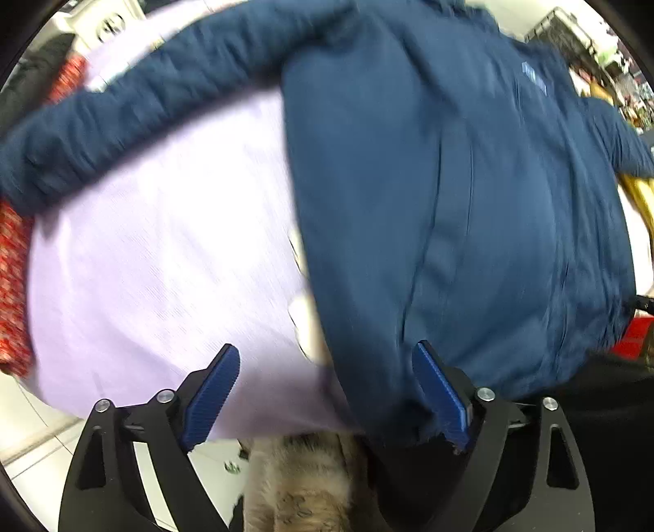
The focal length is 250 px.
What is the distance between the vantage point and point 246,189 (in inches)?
7.50

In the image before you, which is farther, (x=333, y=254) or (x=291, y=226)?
(x=291, y=226)

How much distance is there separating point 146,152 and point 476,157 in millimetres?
301

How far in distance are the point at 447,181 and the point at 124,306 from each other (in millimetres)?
288

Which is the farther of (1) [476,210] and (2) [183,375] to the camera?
(2) [183,375]

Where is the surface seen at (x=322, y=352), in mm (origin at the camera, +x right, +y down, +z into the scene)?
(-2, 60, 187)

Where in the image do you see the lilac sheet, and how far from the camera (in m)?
[163, 245], 0.181 m

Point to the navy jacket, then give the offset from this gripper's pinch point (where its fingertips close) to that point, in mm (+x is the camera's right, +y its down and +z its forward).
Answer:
(449, 204), offset (85, -82, 21)

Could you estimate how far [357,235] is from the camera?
5.96 inches

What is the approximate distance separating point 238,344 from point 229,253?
7.1 cm

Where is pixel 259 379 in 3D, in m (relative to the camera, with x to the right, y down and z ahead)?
(-0.053, 0.083, 0.183)

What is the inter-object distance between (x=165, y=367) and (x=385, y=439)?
188 millimetres

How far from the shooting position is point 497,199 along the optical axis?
0.497ft

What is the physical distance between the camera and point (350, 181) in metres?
0.157

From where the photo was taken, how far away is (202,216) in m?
0.186

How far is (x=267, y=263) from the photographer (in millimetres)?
189

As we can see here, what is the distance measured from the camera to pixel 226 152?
0.624ft

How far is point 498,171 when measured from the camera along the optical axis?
0.155 meters
